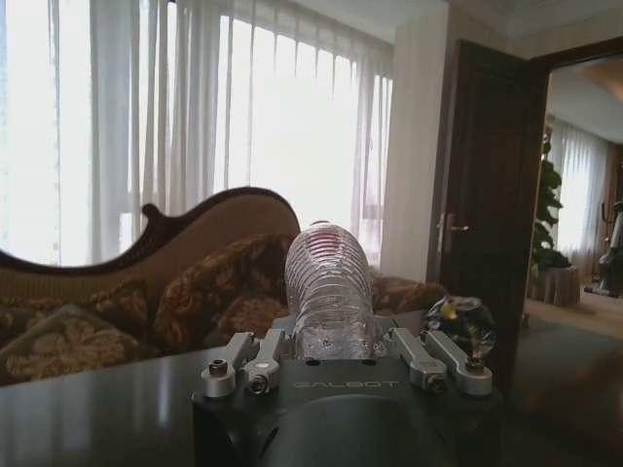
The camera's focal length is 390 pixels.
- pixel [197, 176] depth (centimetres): 237.6
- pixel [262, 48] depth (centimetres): 255.2
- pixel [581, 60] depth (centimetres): 230.5
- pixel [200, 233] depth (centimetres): 176.4
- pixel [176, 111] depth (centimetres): 225.4
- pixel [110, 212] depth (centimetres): 208.0
